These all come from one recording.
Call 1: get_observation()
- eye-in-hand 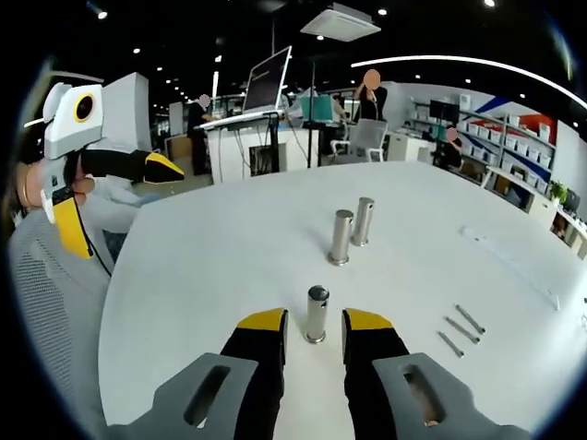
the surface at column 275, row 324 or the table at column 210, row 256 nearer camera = the surface at column 275, row 324
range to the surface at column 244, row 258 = 9.2 inches
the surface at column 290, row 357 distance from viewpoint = 5.0 inches
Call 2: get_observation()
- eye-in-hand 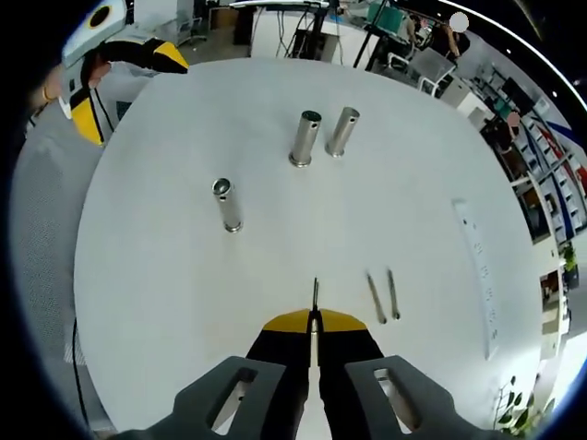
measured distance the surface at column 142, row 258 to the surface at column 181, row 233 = 2.0 inches
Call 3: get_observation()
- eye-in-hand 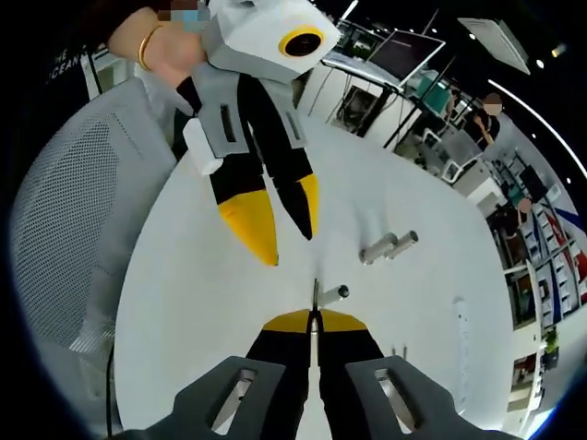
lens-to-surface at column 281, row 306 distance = 8.2 inches
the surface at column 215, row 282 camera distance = 7.9 inches
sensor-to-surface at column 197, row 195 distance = 9.9 inches
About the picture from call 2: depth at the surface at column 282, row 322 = 3.5 inches
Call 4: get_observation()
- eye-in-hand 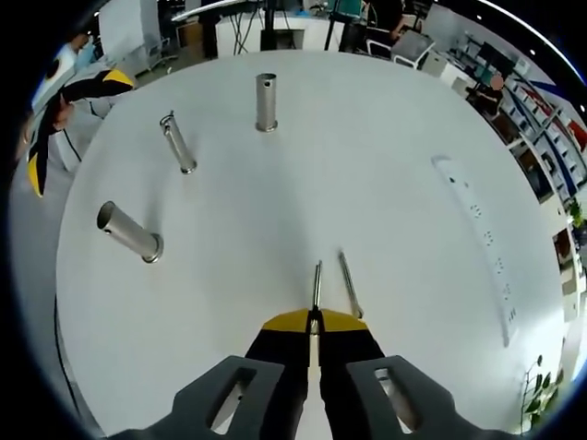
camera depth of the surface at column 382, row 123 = 9.1 inches
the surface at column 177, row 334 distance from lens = 4.3 inches
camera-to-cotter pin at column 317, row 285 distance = 5.3 inches
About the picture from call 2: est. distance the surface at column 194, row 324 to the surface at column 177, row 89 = 15.4 inches
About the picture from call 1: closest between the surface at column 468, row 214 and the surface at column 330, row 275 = the surface at column 330, row 275
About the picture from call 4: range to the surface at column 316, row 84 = 10.6 inches
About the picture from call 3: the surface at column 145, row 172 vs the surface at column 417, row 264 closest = the surface at column 145, row 172
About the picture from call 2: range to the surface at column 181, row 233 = 6.6 inches
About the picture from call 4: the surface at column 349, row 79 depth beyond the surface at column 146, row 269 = 6.5 inches
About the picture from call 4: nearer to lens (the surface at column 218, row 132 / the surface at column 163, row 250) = the surface at column 163, row 250
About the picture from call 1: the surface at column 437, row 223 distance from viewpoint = 11.8 inches
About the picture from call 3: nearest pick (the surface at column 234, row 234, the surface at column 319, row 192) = the surface at column 234, row 234
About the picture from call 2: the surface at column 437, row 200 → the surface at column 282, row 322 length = 11.2 inches
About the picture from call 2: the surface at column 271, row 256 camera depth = 6.8 inches
